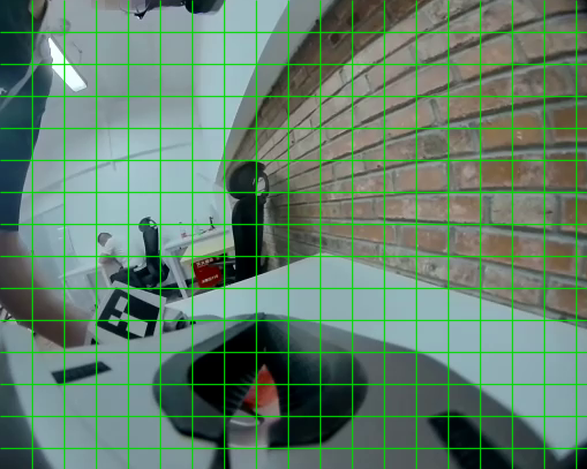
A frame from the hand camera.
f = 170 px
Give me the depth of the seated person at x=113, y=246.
About 132.8 centimeters.
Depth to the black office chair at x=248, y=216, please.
About 67.2 centimeters.
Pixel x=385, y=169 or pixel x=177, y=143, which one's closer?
Pixel x=385, y=169.
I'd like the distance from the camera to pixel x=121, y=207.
About 159.1 centimeters.
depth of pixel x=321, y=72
About 38.8 centimeters.
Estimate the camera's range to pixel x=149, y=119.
About 162.2 centimeters.
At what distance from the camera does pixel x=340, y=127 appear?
About 41.8 centimeters.
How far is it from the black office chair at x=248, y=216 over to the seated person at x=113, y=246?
About 189.2 centimeters.
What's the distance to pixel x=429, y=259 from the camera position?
About 31.6 centimeters.
